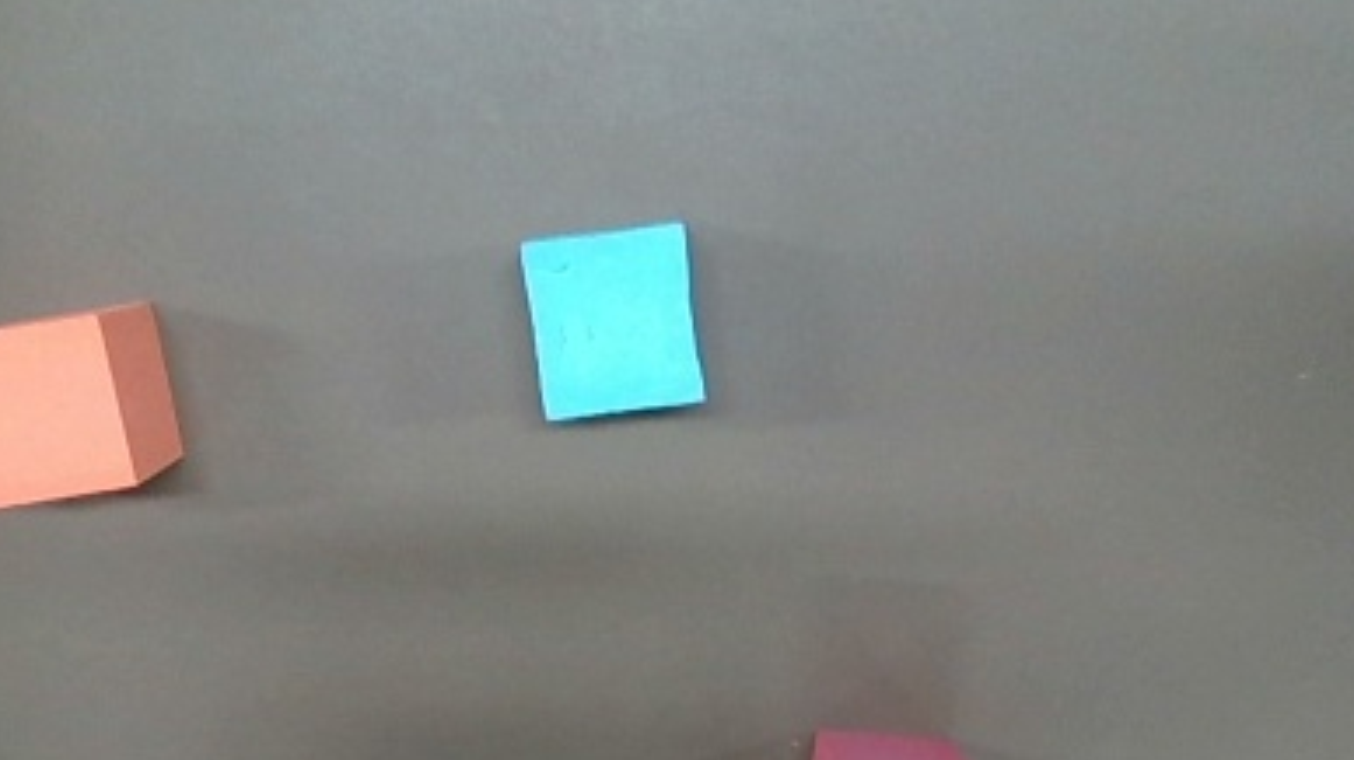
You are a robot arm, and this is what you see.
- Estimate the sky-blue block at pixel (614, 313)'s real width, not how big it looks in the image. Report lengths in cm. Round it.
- 5 cm
